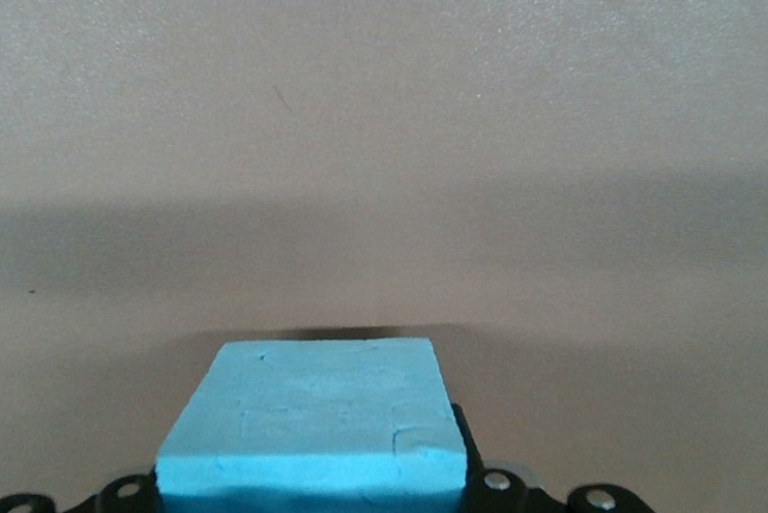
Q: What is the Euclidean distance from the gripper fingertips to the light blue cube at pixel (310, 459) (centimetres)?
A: 6.0 centimetres
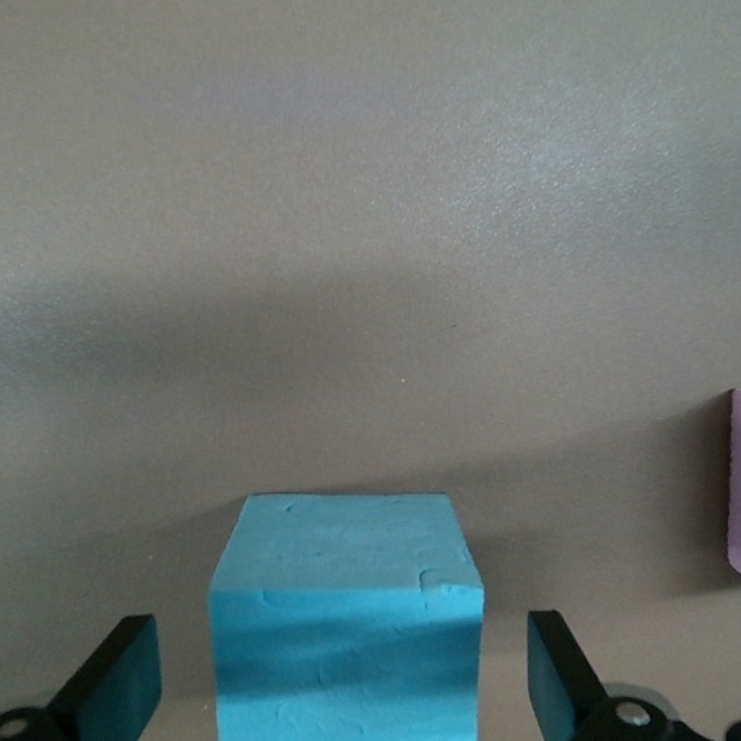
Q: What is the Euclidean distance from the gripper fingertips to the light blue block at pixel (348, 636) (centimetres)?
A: 2.7 centimetres
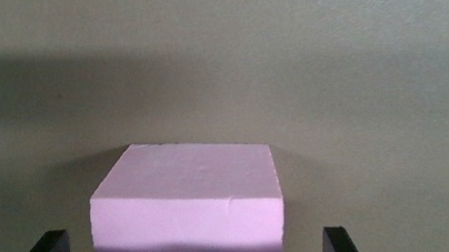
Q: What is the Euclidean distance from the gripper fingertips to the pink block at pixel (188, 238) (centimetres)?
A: 3.3 centimetres
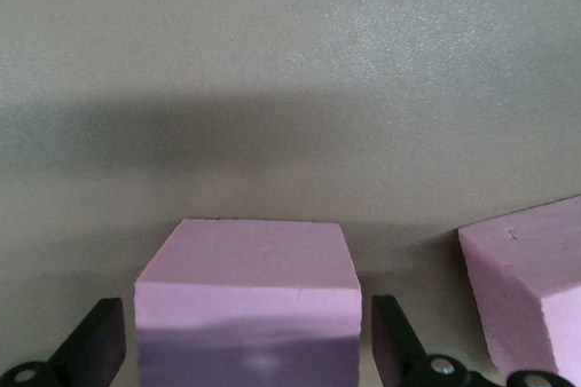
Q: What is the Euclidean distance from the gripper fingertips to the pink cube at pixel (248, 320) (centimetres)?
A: 4.7 centimetres
